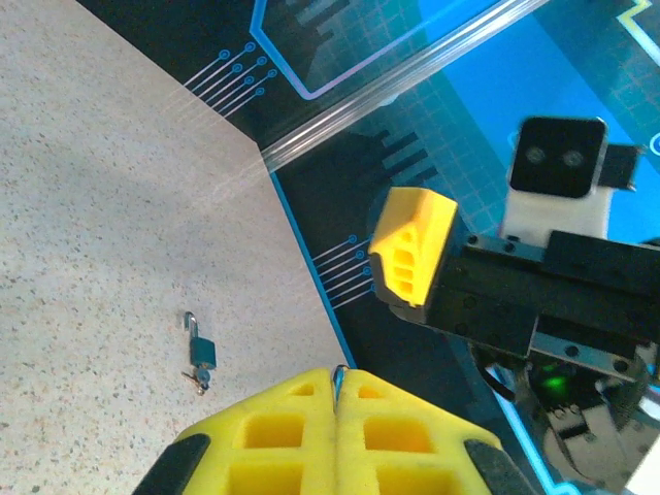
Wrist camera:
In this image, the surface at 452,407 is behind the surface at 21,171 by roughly 15.9 inches.
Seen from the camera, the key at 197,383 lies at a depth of 13.7 inches.
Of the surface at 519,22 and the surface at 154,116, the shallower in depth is the surface at 154,116.
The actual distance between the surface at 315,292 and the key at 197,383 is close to 15.7 inches.
